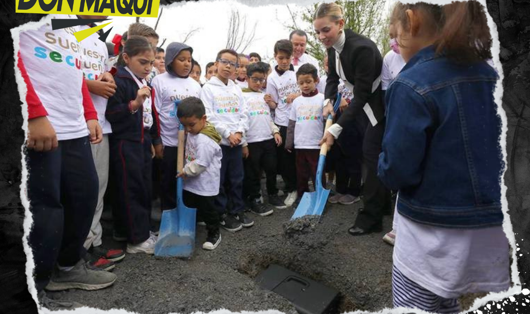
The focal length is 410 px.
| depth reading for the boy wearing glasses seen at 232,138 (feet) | 10.6 |
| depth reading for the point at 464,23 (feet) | 4.6 |
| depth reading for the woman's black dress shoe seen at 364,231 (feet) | 9.6 |
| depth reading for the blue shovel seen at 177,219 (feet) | 9.6 |
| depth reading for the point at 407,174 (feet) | 4.9 |
